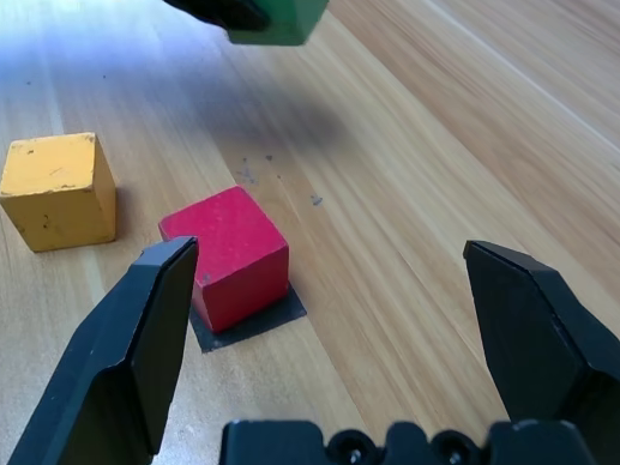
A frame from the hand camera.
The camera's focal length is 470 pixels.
what depth is the spot at pixel (176, 66) at
In centimeters, please. Return JSON.

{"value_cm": 33.8}

What's the z-distance of the spot at pixel (505, 165) from the camera (centimeters)? Return JSON.

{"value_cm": 28.3}

am i right that the spot at pixel (545, 309) is further from camera than the spot at pixel (167, 452)
Return JSON.

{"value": false}

Let me know the depth of the spot at pixel (487, 393). In centimeters, please. Return JSON.

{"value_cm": 19.4}

I'd like the distance from the camera to the spot at pixel (305, 334). In centimeters, please. Return JSON.

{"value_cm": 21.1}

